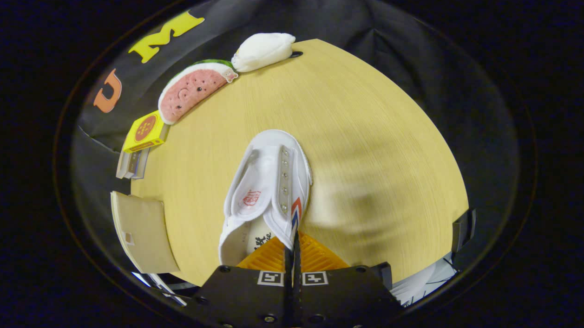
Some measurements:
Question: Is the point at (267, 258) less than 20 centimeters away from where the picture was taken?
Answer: Yes.

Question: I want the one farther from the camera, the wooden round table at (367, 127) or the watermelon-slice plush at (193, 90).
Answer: watermelon-slice plush

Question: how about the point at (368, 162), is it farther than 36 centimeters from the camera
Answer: No.

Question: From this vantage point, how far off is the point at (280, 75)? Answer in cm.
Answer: 31.4

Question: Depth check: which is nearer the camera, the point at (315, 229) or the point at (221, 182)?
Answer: point at (315, 229)

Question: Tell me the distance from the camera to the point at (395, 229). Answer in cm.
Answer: 14.8

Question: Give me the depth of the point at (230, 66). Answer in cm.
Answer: 32.7

